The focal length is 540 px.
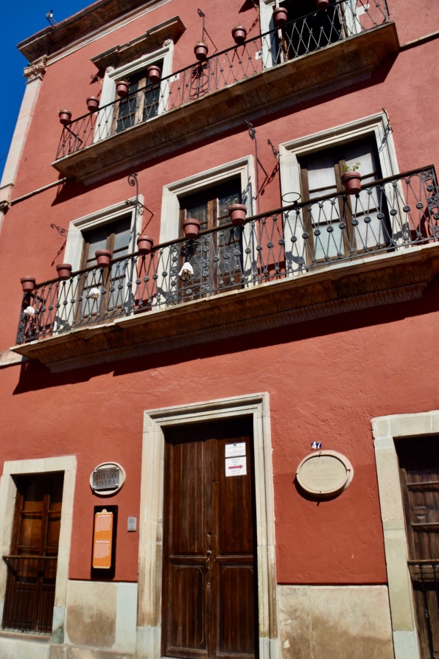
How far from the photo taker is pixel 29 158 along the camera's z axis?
10.6m

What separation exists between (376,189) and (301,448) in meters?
3.32

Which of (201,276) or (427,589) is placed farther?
(201,276)

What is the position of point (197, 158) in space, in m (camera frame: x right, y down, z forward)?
(-0.33, -2.60, 8.21)

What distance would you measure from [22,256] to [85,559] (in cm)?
530

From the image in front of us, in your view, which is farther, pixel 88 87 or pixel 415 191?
pixel 88 87

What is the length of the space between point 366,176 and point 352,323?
6.84ft

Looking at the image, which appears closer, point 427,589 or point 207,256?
point 427,589

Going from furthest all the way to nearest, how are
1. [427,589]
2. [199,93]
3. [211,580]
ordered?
[199,93] → [211,580] → [427,589]

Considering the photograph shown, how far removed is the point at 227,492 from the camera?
619cm

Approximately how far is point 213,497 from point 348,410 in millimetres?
1902

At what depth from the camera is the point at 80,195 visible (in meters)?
9.38

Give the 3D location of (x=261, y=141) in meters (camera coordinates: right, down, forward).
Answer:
(0.60, -2.65, 7.65)

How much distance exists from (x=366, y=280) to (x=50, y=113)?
26.5ft

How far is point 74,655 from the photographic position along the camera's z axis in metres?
6.35

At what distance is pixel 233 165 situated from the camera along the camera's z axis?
25.3 ft

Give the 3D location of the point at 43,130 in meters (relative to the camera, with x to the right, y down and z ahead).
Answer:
(-3.53, -3.99, 10.82)

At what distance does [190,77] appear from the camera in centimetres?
902

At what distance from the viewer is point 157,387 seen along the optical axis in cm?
696

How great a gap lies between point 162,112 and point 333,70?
3004mm

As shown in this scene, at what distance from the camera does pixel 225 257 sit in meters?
7.25

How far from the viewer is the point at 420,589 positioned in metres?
4.97

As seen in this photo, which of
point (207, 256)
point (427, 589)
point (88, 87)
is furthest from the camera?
point (88, 87)
